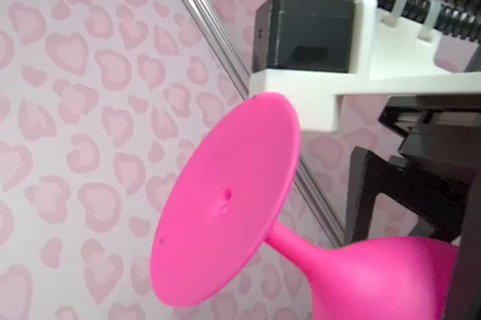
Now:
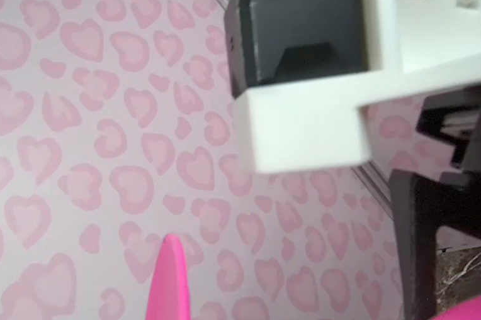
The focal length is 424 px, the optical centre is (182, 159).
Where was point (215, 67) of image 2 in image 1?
[193, 97]
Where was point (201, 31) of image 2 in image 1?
[184, 60]
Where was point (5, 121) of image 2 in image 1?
out of view
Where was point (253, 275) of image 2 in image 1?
[209, 306]
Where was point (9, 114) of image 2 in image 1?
out of view
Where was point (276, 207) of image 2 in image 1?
hidden
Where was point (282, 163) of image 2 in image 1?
moved
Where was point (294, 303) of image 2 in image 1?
out of view
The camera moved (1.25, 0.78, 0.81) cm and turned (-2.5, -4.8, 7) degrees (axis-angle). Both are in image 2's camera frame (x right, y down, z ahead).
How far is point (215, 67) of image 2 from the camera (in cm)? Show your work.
Same point in image 1: (193, 97)
Lens distortion: small, but non-square pixels can throw off triangulation
Depth by eye ~ 78.0 cm
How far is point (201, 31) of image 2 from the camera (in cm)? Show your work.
Same point in image 1: (184, 60)
Lens distortion: small, but non-square pixels can throw off triangulation
Depth by eye ~ 79.1 cm
